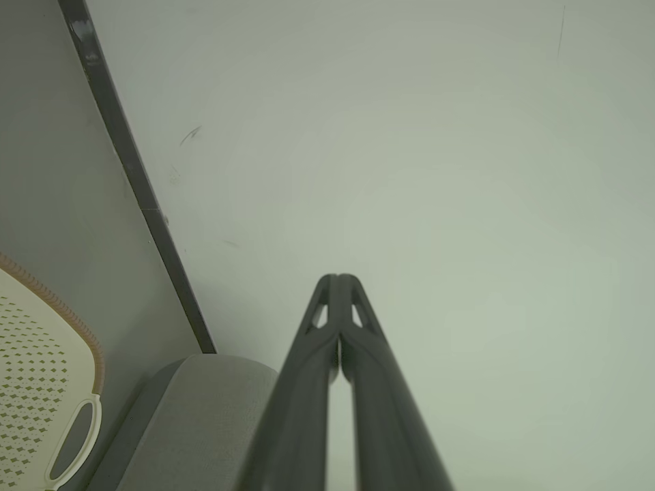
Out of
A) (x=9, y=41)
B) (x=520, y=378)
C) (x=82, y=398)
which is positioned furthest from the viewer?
(x=520, y=378)

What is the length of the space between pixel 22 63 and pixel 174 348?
2.454 feet

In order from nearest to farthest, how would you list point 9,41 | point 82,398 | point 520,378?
point 82,398 → point 9,41 → point 520,378

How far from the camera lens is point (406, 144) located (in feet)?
2.33

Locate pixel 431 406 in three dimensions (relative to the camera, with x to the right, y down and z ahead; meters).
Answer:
(0.344, 0.533, 1.042)

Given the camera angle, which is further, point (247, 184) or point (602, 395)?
point (602, 395)

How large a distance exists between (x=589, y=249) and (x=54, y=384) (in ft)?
3.52

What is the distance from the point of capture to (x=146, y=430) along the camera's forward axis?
0.66 metres

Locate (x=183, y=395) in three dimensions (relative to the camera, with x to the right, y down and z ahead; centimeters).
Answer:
(-32.5, 33.9, 73.8)

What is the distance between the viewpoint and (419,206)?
0.77m

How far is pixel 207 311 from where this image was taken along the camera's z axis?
3.107ft

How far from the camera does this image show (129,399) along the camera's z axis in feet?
2.57

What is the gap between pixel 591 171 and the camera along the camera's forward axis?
687mm

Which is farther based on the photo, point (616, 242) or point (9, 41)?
point (616, 242)

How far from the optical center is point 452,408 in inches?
40.87

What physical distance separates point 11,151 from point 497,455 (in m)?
1.58

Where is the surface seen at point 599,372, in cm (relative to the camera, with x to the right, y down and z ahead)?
(83.2, 38.8, 92.3)

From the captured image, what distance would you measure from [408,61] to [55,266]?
76.8cm

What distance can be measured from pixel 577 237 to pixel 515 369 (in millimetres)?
445

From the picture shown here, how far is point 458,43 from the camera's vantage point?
0.62 metres

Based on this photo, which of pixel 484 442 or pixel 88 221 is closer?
pixel 88 221

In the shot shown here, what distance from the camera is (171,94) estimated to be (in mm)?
699

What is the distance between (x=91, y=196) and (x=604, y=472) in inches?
74.78
